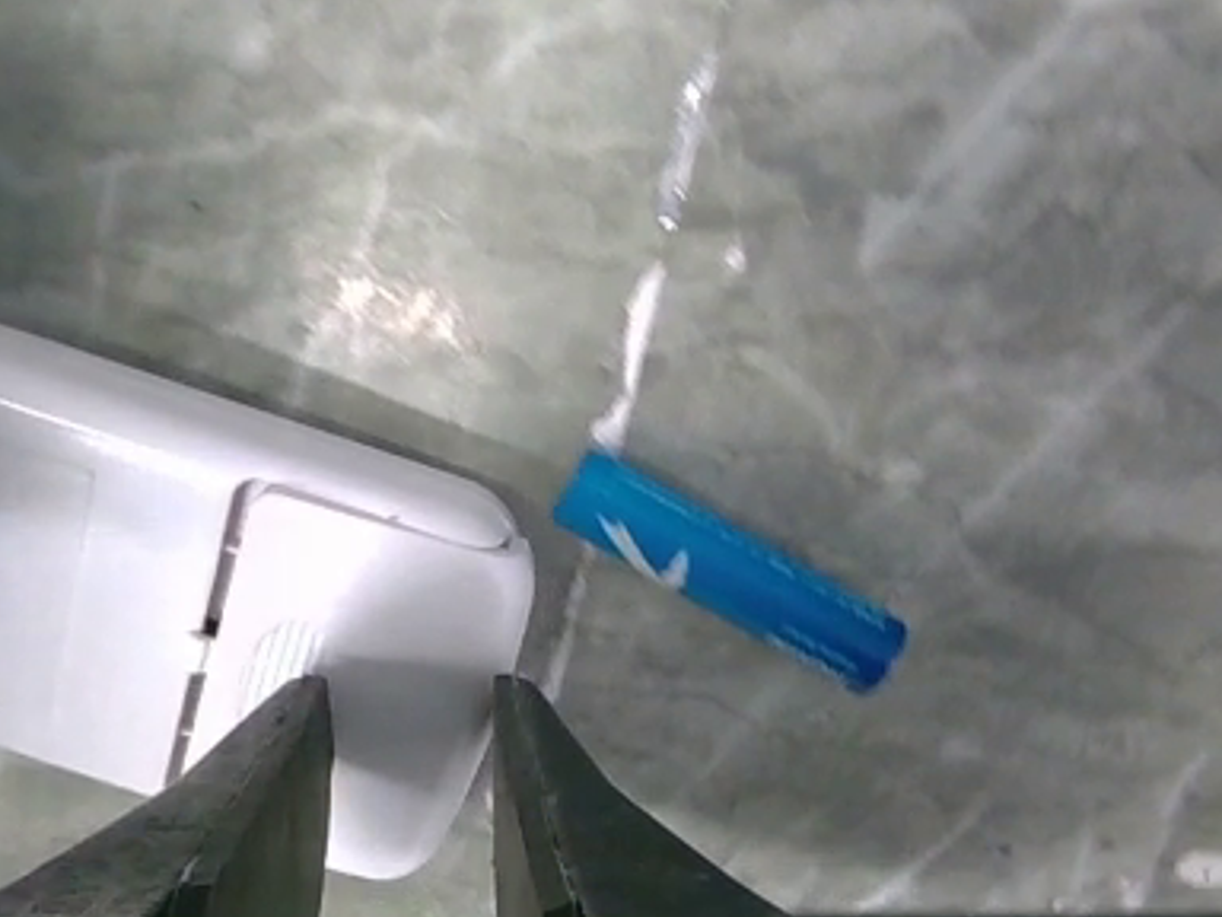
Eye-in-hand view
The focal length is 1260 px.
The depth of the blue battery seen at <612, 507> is 143 mm.
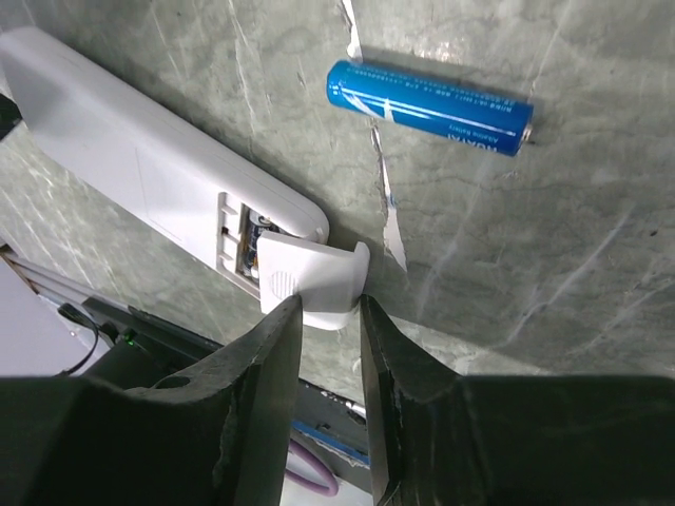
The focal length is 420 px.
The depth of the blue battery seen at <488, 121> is 78 mm.
